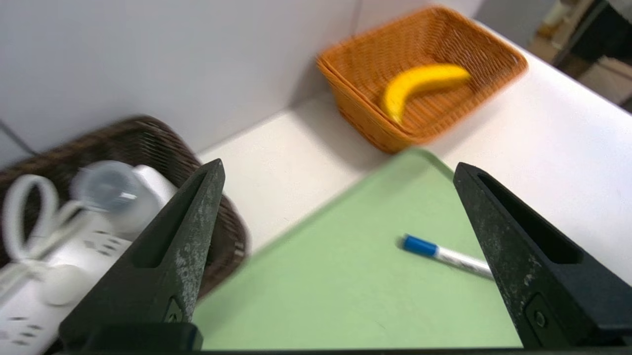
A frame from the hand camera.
Query: Which one is more distant from the lens: the surface at (453, 206) or the surface at (463, 93)?
a) the surface at (453, 206)
b) the surface at (463, 93)
Result: b
Query: Which one is more distant from the lens: the surface at (318, 263) or the surface at (65, 311)?
a) the surface at (65, 311)
b) the surface at (318, 263)
Result: b
Query: Which one is more distant from the lens: the surface at (298, 305) or the surface at (475, 252)?
a) the surface at (475, 252)
b) the surface at (298, 305)
Result: a
